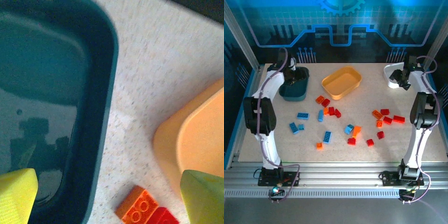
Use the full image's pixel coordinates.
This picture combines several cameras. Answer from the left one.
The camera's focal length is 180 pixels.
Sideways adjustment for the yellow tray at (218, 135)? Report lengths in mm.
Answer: right: 189mm
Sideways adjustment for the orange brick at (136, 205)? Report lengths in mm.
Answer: right: 36mm
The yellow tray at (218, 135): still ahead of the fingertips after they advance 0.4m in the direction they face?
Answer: no
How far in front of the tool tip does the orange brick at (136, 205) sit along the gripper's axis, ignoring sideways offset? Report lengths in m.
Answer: 0.083m
